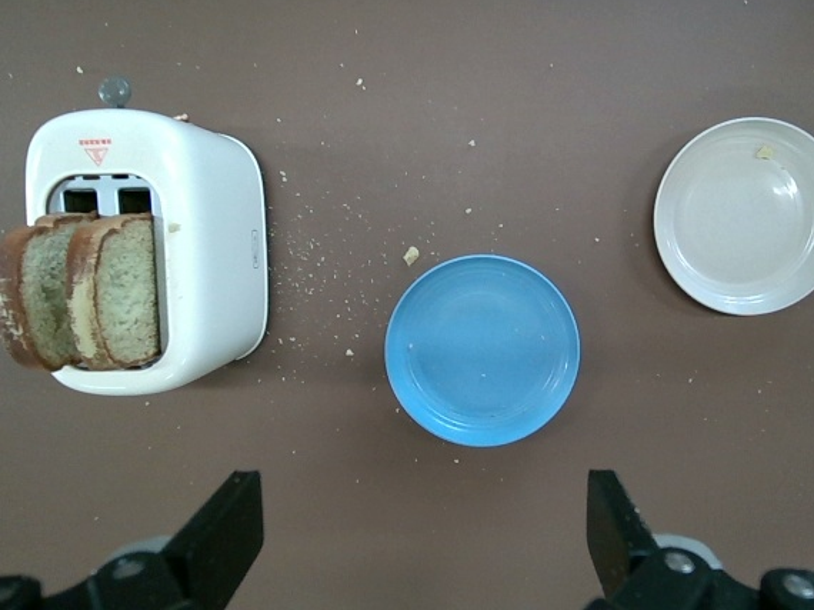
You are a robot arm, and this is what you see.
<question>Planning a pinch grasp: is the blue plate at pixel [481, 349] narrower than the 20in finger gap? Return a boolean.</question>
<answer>true</answer>
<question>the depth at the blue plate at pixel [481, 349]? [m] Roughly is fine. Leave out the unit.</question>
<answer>0.58</answer>
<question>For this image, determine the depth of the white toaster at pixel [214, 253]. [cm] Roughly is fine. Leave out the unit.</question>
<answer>45</answer>
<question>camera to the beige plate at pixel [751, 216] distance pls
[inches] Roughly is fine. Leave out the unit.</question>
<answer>22</answer>
